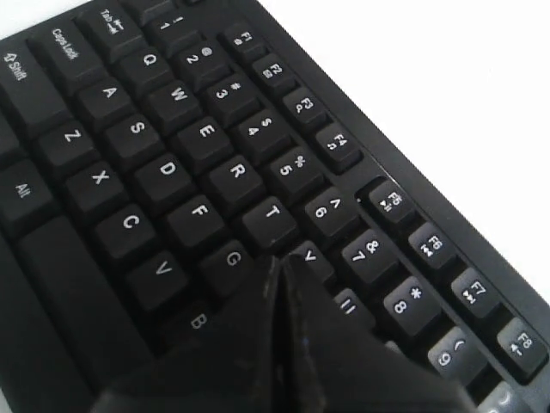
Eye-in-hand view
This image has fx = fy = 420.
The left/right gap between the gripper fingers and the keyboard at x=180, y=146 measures 33 millimetres to the left.
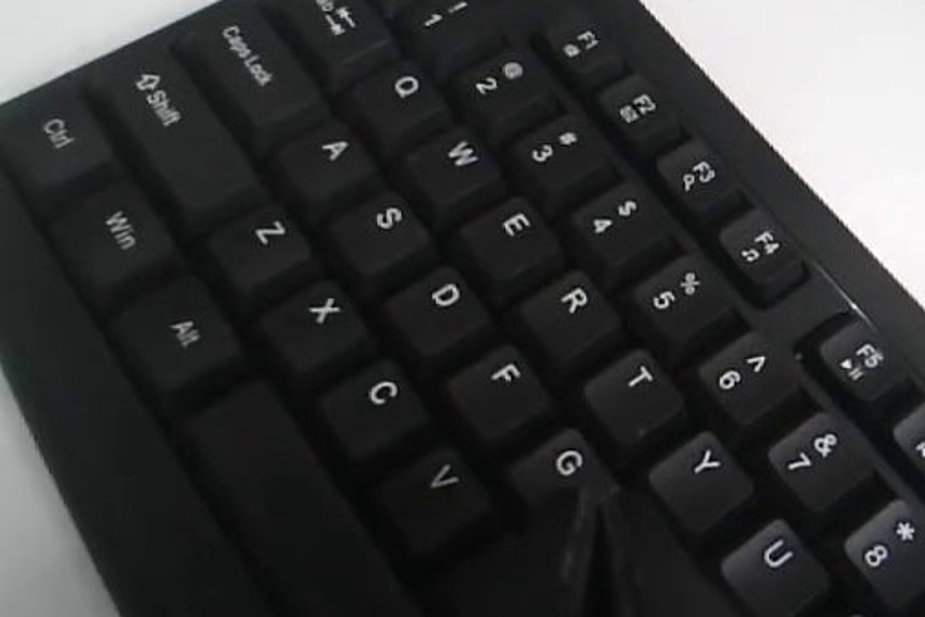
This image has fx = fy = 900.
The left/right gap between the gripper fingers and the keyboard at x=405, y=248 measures 33 millimetres to the left.
